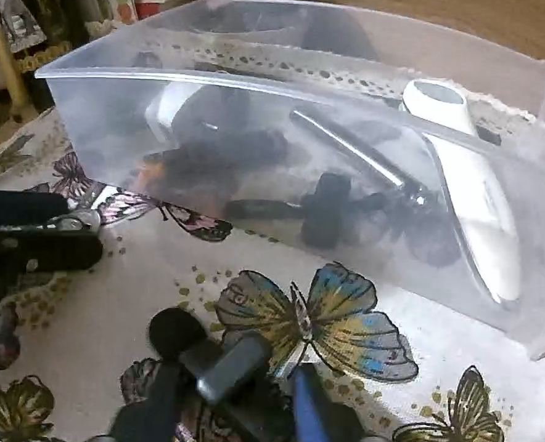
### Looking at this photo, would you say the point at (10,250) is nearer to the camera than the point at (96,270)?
Yes.

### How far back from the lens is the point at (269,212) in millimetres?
155 millimeters.

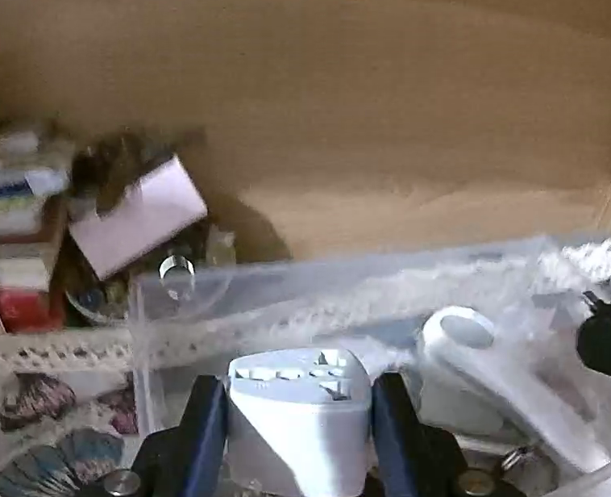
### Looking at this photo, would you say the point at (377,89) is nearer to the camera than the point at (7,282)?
No.

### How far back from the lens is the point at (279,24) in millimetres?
291 millimeters.

